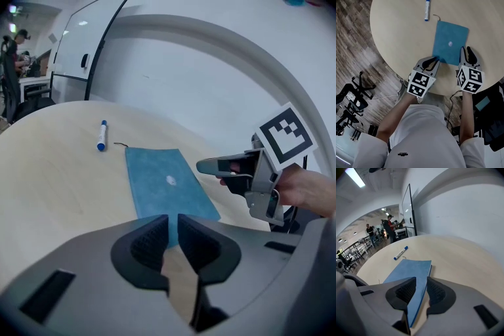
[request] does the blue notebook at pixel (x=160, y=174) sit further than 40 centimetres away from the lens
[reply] No
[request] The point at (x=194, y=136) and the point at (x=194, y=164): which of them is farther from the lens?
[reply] the point at (x=194, y=136)
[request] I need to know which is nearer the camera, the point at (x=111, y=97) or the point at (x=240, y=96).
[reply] The point at (x=240, y=96), I think.
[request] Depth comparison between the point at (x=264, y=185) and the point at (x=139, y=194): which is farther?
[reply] I think the point at (x=139, y=194).
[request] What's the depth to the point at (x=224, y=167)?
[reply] Depth: 15.2 centimetres.
